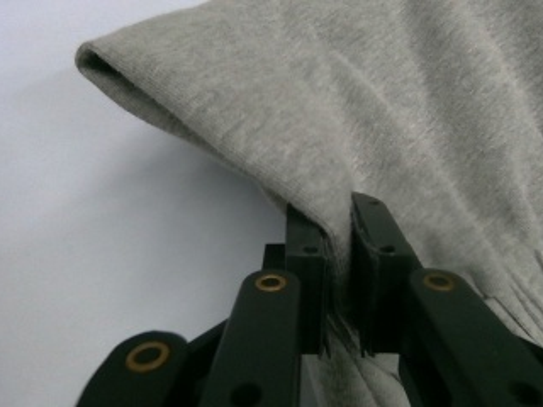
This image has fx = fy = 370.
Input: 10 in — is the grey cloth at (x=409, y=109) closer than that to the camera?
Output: yes
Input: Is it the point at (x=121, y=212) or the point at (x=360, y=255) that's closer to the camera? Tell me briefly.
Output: The nearer one is the point at (x=360, y=255).
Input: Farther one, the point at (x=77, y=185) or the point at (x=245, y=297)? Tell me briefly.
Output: I'd go with the point at (x=77, y=185).
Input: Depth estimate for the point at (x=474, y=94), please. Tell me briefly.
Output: Maybe 4.9 in.
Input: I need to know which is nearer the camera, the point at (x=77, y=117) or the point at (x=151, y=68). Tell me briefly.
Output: The point at (x=151, y=68) is closer.
